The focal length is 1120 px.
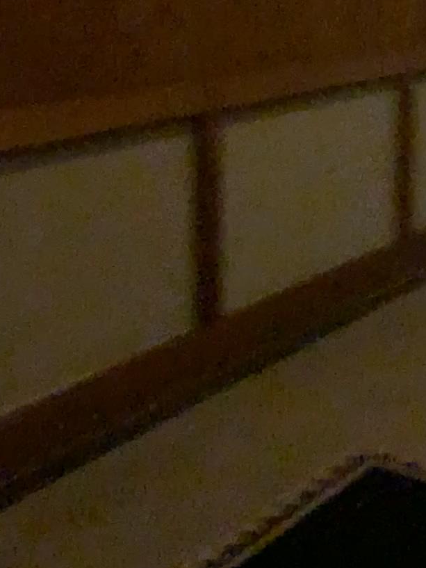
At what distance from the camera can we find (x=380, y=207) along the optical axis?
409cm

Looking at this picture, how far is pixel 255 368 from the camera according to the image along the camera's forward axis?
3582 mm

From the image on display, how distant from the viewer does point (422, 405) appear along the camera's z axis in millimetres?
3313

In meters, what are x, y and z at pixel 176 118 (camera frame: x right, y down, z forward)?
(-0.10, -0.46, 3.10)

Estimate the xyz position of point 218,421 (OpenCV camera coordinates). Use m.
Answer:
(0.02, 0.38, 3.24)

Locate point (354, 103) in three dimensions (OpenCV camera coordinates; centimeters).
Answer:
(49, -62, 382)

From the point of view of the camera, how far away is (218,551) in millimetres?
2577

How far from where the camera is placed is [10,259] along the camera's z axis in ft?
8.95

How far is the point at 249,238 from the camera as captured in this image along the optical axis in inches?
138

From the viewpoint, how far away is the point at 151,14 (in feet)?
9.55

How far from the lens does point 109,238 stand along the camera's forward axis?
2997 mm

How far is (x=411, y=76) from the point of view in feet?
13.3
